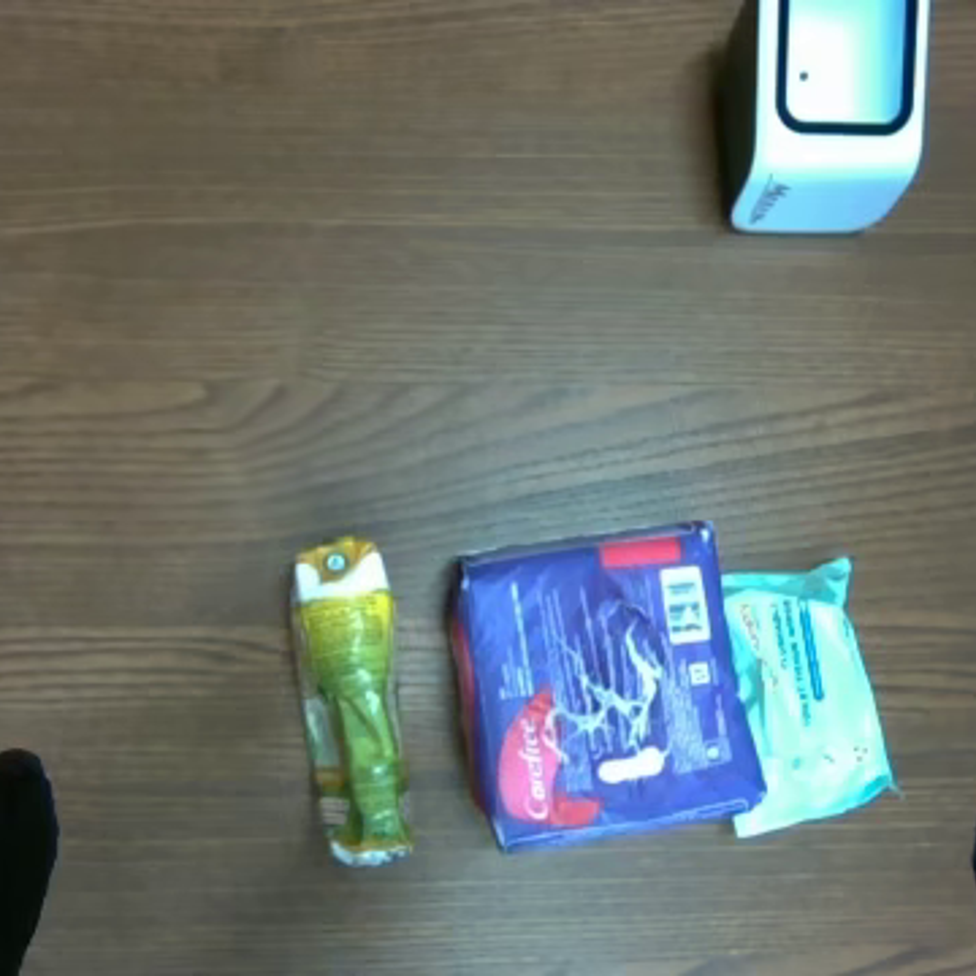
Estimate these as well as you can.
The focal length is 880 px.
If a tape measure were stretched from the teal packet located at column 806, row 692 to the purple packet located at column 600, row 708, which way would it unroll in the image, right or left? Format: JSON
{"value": "left"}

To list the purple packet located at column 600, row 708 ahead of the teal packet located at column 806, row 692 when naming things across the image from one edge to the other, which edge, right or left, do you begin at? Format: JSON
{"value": "left"}

